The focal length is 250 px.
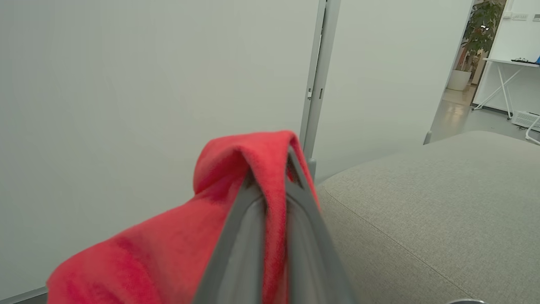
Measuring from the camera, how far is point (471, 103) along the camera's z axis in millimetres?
3613

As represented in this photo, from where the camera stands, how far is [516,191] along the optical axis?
1.830 ft

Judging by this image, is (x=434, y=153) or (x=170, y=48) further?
(x=434, y=153)

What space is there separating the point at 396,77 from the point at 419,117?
399mm

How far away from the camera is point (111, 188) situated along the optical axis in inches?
21.45

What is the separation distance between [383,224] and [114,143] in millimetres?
558

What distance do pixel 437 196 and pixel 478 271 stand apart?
0.567 feet

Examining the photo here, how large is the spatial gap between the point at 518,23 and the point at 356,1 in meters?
3.620

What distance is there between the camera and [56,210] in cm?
49.5

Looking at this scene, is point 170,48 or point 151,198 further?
point 151,198

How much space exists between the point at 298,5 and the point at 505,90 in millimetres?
3776

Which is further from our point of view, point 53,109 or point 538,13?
point 538,13

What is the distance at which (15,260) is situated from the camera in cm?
48.5

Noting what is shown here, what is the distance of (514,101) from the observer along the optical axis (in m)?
2.945

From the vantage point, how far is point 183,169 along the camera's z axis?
0.634m

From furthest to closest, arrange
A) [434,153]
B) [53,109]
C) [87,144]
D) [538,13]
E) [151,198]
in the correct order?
1. [538,13]
2. [434,153]
3. [151,198]
4. [87,144]
5. [53,109]

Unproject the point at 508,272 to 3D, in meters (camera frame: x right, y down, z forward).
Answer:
(0.359, 0.182, 0.368)

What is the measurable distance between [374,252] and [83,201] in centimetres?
59.2

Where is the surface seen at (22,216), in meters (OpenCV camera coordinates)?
(-0.480, 0.127, 0.465)

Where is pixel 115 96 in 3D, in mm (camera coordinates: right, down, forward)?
(-302, -109, 477)

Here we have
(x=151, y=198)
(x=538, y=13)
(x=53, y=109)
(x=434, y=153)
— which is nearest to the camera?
(x=53, y=109)

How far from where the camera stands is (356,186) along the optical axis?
1.853ft

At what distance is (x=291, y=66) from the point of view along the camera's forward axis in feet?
2.306
